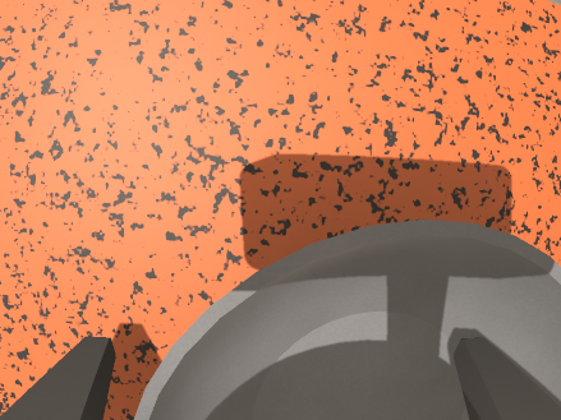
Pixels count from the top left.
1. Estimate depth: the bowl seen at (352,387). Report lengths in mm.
120 millimeters
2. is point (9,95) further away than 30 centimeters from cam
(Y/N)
N
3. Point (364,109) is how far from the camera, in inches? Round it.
5 inches
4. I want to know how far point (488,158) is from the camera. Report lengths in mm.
120 millimeters
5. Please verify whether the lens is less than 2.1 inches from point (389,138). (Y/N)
N
